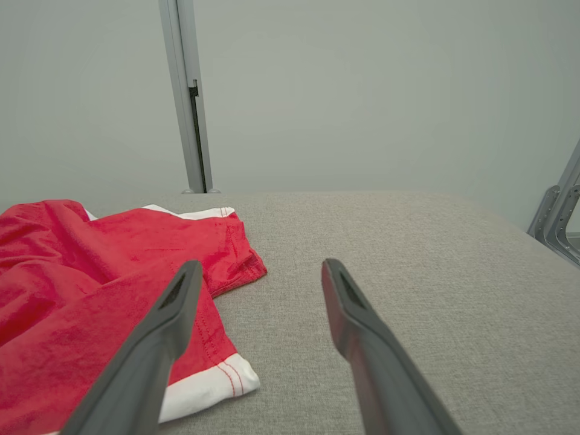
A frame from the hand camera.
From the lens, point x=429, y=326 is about 23.6 centimetres away.
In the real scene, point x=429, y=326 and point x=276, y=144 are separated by 63.2 centimetres, point to point.
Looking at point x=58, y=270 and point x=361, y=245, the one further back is point x=361, y=245.
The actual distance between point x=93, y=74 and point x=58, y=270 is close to 64.1 centimetres.
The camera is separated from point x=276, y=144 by 78.8 centimetres.
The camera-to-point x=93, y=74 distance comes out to 66.4 centimetres.
